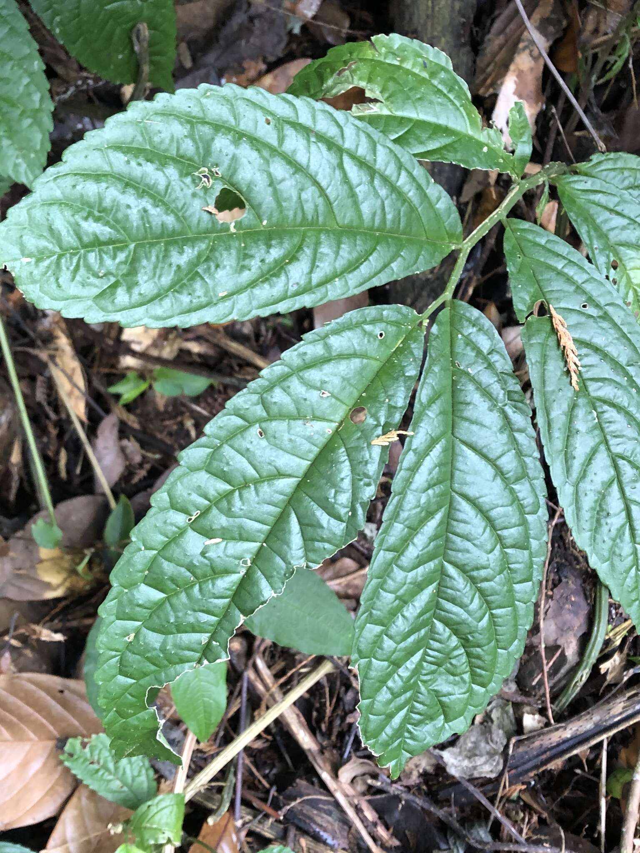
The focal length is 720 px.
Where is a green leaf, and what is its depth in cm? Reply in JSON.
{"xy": [451, 547], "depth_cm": 23.9}
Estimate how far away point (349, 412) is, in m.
0.24
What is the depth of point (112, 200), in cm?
21.9
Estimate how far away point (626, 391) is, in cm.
24.1
